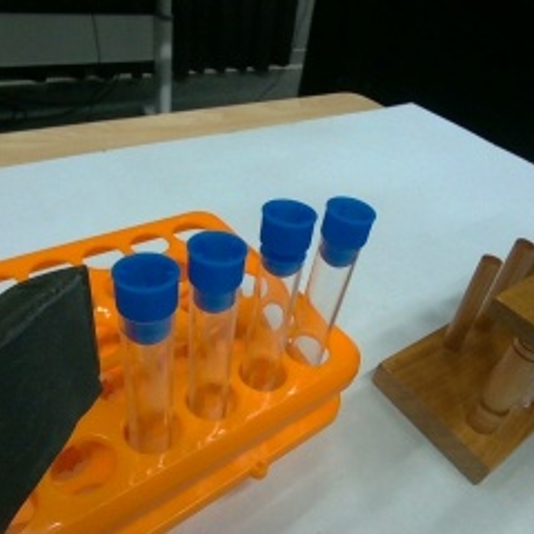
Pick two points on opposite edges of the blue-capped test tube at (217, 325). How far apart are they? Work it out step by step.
Physical size ≈ 1.3 cm
Endpoints: (190, 325), (234, 325)
Apparent size = 234 − 190 = 44 px
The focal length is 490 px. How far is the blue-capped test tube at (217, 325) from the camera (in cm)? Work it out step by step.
Depth = focal length × physical size ÷ apparent size = 490 × 1.3 ÷ 44 = 14.5 cm
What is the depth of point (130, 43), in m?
1.67
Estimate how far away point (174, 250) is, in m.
0.23
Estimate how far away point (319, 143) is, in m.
0.47
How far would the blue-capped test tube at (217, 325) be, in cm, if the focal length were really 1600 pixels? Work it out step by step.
Depth = focal length × physical size ÷ apparent size = 1600 × 1.3 ÷ 44 = 47.3 cm
